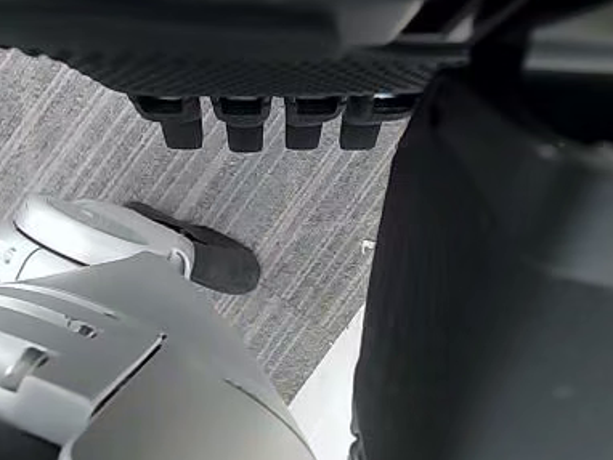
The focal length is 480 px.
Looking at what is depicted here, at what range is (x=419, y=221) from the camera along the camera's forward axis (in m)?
0.056

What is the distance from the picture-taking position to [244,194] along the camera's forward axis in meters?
0.599

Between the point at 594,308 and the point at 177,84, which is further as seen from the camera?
the point at 177,84

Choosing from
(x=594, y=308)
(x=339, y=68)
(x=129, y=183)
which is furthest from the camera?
(x=129, y=183)

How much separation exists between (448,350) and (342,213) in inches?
22.83

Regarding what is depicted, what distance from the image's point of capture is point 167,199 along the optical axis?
582mm

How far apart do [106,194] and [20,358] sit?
1.754 feet

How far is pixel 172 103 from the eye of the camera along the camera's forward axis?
4.49 inches

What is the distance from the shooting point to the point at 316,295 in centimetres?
63.8

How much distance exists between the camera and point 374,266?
0.071m

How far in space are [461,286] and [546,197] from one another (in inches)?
0.49

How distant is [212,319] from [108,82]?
74mm

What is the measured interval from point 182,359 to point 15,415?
0.117 feet

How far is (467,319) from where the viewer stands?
0.166 feet

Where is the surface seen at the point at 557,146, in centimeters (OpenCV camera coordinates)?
(2.1, -0.7, 4.3)

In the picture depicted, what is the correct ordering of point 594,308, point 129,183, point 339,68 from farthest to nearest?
point 129,183, point 339,68, point 594,308

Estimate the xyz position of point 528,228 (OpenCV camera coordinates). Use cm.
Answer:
(2.0, 0.0, 4.4)

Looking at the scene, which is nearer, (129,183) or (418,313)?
(418,313)

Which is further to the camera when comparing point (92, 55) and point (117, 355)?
point (117, 355)

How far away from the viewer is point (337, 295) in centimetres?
64.5

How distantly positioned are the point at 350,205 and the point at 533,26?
58.5 centimetres

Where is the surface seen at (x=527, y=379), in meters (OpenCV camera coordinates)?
(0.021, 0.015, 0.049)

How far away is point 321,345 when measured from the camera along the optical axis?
649mm
